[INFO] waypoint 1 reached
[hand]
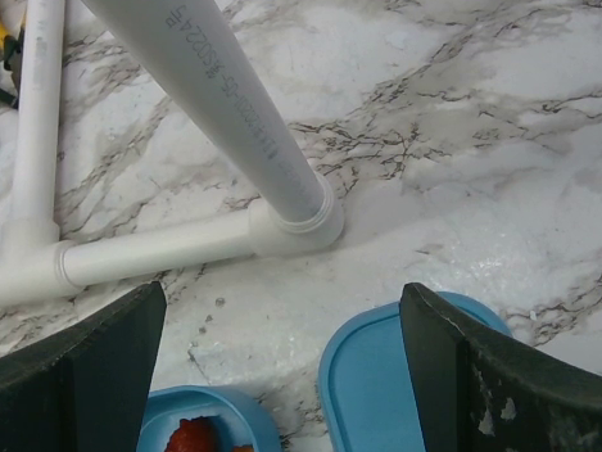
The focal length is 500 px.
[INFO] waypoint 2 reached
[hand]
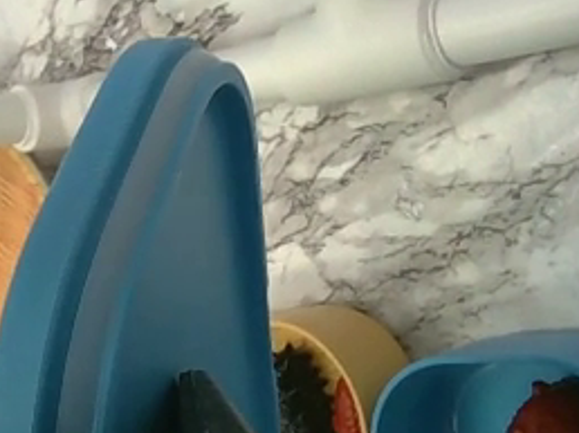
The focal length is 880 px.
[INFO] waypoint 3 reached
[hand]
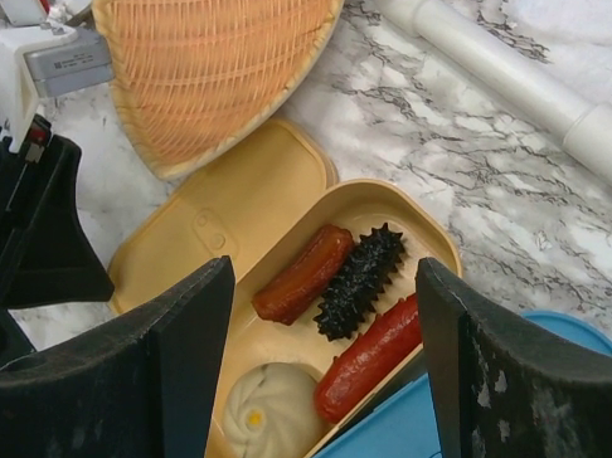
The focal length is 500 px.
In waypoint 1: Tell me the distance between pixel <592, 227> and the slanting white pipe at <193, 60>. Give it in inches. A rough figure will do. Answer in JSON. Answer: {"result_in": 9}
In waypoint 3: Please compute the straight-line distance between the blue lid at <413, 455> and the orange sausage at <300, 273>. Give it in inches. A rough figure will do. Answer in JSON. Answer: {"result_in": 5}
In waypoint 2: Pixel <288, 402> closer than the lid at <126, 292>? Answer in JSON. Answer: {"result": false}
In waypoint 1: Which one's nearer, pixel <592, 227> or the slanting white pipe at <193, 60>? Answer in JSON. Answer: {"result": "slanting white pipe at <193, 60>"}
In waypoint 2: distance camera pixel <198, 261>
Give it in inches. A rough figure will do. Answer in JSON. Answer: {"result_in": 6}
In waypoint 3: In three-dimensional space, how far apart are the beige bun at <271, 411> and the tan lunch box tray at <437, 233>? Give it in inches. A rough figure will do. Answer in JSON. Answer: {"result_in": 5}
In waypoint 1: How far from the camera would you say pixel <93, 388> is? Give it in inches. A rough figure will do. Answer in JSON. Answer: {"result_in": 4}
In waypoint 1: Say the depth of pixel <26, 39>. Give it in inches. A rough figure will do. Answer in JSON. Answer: {"result_in": 14}
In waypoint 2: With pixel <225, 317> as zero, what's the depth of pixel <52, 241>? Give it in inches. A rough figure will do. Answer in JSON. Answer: {"result_in": -3}
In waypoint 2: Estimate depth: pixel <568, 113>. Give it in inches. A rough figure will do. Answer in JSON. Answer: {"result_in": 12}
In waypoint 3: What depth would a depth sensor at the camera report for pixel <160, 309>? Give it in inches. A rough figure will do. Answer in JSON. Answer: {"result_in": 4}
